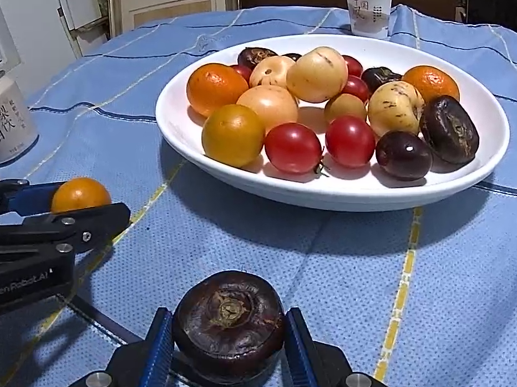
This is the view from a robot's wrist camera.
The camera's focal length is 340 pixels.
Query: What's the dark brown round fruit's width? No need to be exact.
Result: 39mm
